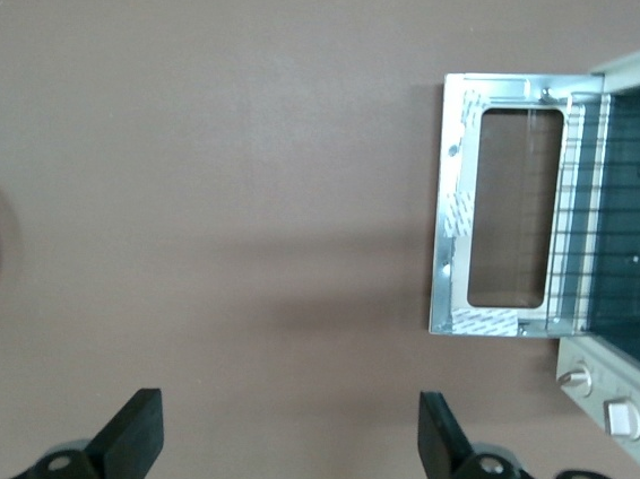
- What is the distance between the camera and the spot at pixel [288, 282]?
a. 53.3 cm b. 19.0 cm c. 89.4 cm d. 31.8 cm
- a
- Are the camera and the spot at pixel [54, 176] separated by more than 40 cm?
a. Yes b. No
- a
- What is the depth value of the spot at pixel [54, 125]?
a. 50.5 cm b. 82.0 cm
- a
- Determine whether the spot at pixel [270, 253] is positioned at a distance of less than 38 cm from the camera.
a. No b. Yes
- a
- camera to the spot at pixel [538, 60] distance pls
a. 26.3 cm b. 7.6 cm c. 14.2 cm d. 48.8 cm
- d
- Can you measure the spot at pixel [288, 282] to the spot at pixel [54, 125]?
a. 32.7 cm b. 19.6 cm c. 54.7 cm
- a
